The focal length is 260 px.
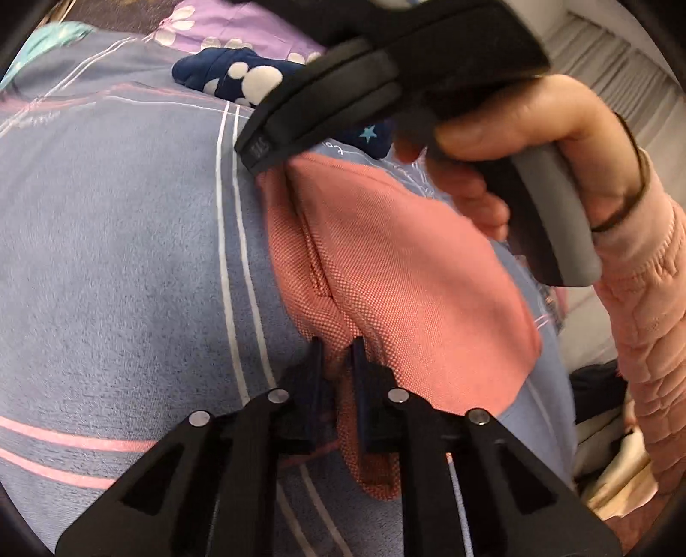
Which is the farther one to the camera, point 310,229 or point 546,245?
point 310,229

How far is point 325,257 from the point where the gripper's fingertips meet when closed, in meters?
0.046

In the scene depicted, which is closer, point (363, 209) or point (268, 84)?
point (363, 209)

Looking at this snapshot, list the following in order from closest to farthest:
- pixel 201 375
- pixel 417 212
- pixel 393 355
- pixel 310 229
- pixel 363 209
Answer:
pixel 201 375
pixel 393 355
pixel 310 229
pixel 363 209
pixel 417 212

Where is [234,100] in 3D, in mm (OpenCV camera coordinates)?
(-156, -264, 302)

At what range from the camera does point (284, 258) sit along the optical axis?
133mm

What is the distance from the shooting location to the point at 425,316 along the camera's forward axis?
0.155m

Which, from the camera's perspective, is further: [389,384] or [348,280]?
[348,280]

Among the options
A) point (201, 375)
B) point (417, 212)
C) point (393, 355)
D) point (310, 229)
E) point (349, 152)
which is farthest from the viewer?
point (349, 152)

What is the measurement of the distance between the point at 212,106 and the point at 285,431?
0.297 m

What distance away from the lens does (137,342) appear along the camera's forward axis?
0.074 metres

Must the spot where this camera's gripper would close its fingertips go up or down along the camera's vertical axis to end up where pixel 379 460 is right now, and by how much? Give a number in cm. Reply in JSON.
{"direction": "down", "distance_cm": 3.7}

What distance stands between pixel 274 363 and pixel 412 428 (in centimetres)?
6.3

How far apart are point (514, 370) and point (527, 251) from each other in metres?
0.175

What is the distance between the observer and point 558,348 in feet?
1.405

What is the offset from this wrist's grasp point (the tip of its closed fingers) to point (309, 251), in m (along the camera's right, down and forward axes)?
(-0.016, -0.049, 0.006)

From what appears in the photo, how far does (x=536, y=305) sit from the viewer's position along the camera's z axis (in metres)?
0.437

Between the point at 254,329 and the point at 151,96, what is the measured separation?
0.273 meters

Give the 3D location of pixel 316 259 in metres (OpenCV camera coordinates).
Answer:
(-0.012, -0.010, 0.134)

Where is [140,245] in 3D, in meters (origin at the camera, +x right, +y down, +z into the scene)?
(-0.092, -0.015, 0.095)

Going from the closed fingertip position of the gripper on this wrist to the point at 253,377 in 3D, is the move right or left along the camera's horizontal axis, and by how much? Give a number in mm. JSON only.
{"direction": "left", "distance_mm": 33}

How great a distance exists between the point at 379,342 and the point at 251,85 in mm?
379

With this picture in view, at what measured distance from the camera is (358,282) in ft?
0.432

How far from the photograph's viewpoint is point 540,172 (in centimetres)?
7.1

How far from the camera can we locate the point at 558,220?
0.079 meters

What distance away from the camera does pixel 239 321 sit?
105 millimetres

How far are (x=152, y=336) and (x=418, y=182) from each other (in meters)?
0.461
